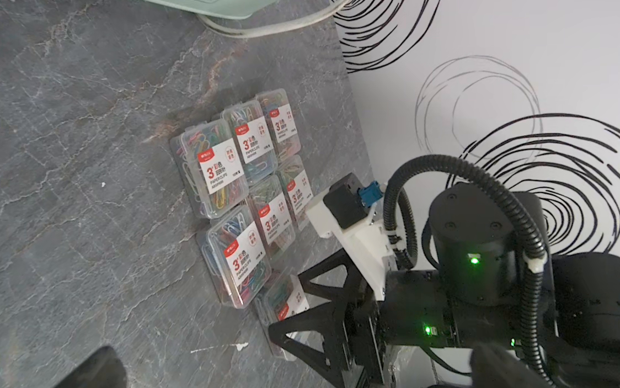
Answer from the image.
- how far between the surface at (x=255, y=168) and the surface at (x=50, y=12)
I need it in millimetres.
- ~194 millimetres
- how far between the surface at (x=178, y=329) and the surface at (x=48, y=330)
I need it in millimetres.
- ~93 millimetres
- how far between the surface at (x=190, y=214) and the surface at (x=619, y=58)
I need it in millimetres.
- ~612 millimetres
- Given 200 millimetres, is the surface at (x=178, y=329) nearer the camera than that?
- No
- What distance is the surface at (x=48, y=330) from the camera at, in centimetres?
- ~21.2 centimetres
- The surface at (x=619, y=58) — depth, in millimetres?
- ~524 millimetres
